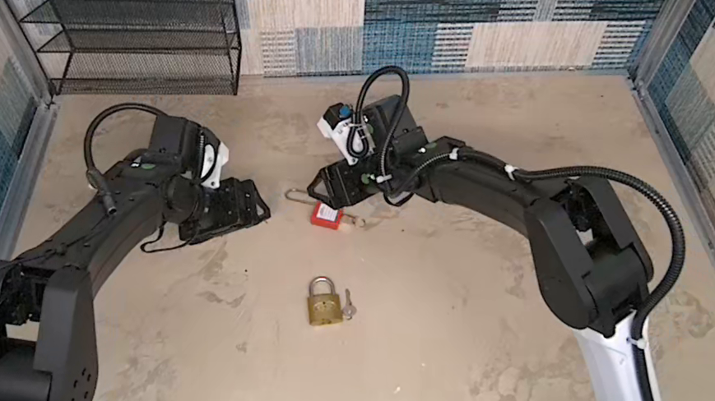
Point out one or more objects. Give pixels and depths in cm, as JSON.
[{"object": "black wire mesh shelf rack", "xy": [110, 0], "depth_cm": 112.7}]
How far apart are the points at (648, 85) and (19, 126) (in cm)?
124.6
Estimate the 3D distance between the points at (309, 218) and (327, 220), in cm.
2.9
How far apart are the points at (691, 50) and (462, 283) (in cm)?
62.1
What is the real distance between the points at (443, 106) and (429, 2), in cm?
19.8
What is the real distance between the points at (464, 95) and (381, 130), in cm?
42.9
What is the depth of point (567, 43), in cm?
124.1
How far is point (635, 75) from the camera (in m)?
1.27
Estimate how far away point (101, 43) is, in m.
1.19
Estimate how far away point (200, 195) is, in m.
0.80
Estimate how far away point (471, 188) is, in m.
0.71
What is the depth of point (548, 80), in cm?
126.2
